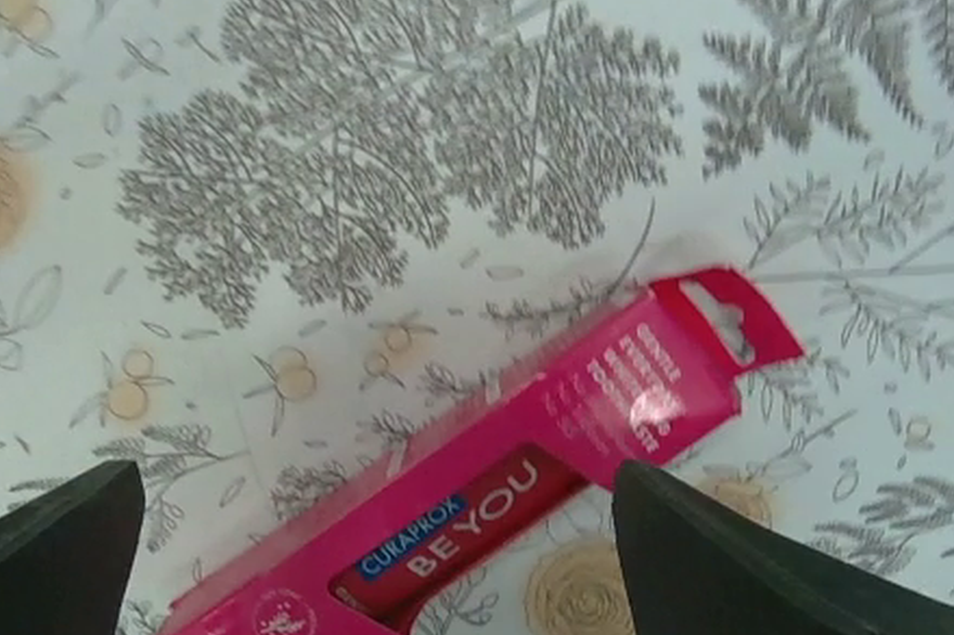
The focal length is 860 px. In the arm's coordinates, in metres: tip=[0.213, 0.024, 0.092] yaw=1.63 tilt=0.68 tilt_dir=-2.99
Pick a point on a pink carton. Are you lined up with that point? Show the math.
Pink carton: pixel (287, 623)
Spot straight below the gripper: (402, 383)
Offset right in the picture ≈ -0.026 m
Offset up in the picture ≈ -0.053 m
Picture right, in the arm's axes = (cos(yaw), sin(yaw)) = (cos(1.63), sin(1.63)) = (-0.059, 0.998)
Picture up, in the arm's axes = (-sin(yaw), cos(yaw)) = (-0.998, -0.059)
Move = offset right × picture right + offset up × picture up = -0.026 × (-0.059, 0.998) + (-0.053) × (-0.998, -0.059) = (0.054, -0.023) m
Target = tip + move = (0.213, 0.024) + (0.054, -0.023) = (0.267, 0.001) m
Distance to move = √(0.054² + (-0.023)²) = 0.059 m
Lined up (within 0.02 m)? 0.059 ≥ 0.02, so no
